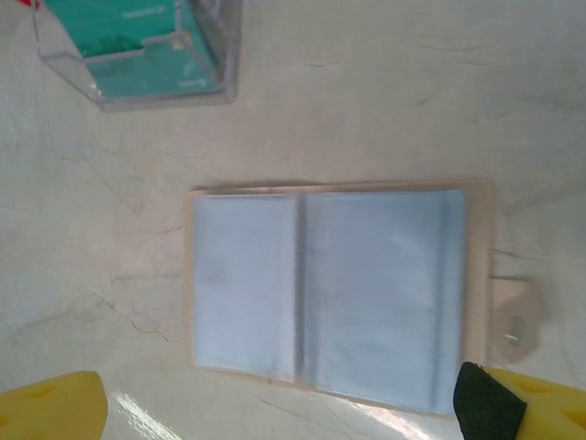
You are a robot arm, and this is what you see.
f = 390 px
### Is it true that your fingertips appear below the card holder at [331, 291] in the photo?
Yes.

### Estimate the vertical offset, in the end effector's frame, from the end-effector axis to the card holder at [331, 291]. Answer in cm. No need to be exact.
The up/down offset of the card holder at [331, 291] from the tool axis, in the end effector's frame, is 3 centimeters down.

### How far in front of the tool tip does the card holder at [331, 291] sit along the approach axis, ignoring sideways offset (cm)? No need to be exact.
9 centimeters.

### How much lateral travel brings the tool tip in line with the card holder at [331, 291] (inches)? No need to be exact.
Roughly 1 inch right for the card holder at [331, 291].

